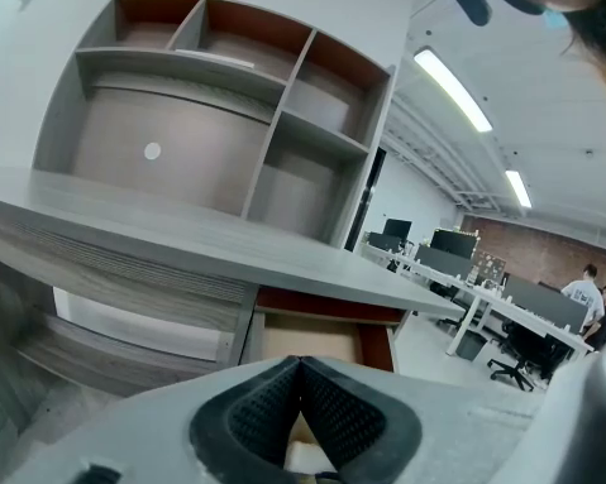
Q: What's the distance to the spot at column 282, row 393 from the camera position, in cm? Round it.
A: 8 centimetres.
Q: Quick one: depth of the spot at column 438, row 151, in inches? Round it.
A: 113 inches.
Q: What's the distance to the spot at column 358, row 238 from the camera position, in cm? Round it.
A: 389 centimetres.
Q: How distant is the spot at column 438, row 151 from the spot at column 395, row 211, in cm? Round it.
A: 151 centimetres.
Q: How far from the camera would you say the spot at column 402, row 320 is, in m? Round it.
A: 0.24 metres.
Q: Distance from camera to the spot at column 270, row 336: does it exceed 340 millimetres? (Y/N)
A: N.
